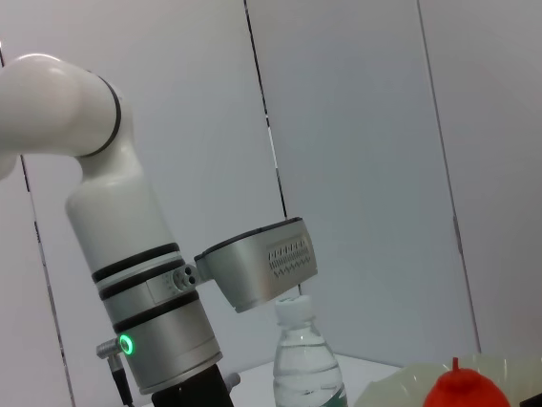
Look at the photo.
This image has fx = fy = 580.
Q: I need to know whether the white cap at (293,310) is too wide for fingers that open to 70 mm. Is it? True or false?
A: false
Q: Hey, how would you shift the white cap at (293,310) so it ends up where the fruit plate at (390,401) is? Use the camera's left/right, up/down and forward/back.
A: 98 mm to the right, 110 mm down, 120 mm forward
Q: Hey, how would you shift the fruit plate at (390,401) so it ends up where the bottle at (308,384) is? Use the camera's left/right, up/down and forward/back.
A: 86 mm to the left, 51 mm up, 125 mm back
